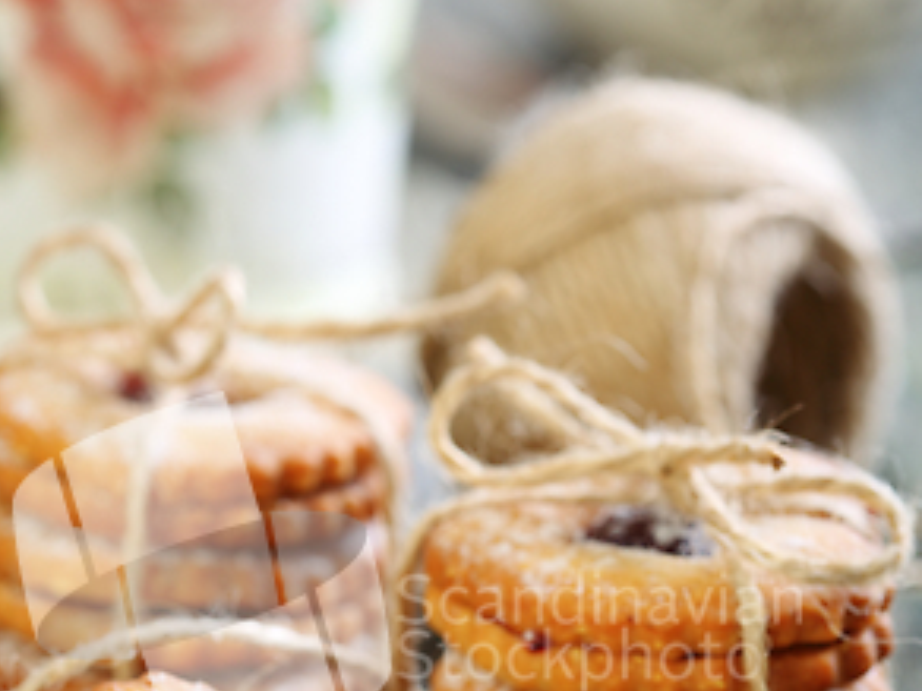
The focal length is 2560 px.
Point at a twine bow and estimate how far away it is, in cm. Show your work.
Pixel: (686, 490)
Edge pixels: (446, 383), (857, 585)
Apparent size = √((857 − 446)² + (585 − 383)²) = 458 px
Actual size ≈ 5.9 cm
Distance from the camera = focal length × actual size ÷ apparent size = 2560 × 5.9 ÷ 458 = 33.0 cm
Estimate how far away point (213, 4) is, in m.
0.477
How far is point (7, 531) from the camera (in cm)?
36.6
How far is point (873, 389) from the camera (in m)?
0.465
